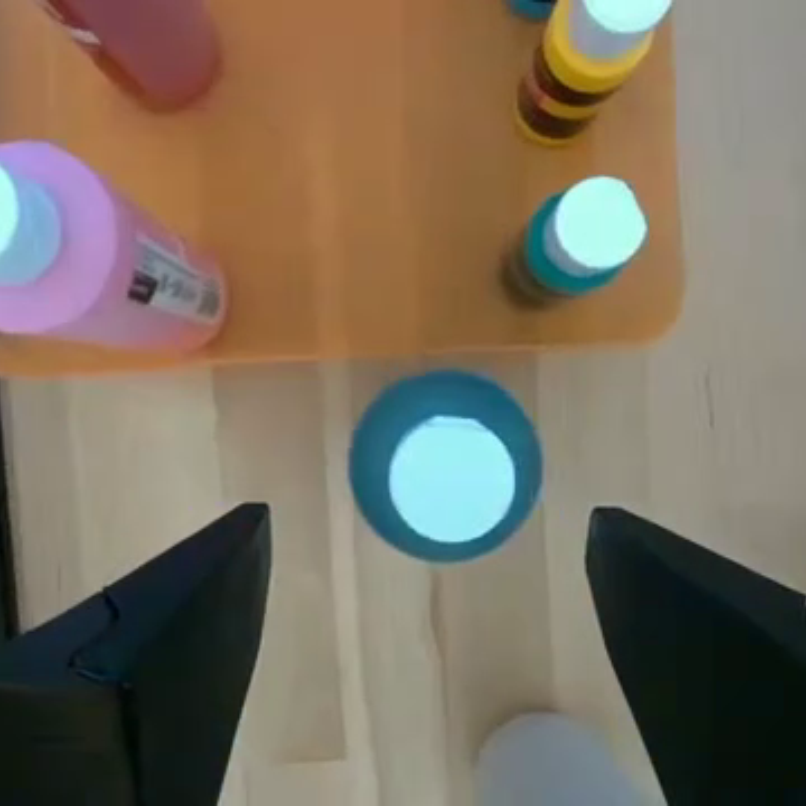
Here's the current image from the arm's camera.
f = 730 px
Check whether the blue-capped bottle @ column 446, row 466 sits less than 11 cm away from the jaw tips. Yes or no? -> Yes.
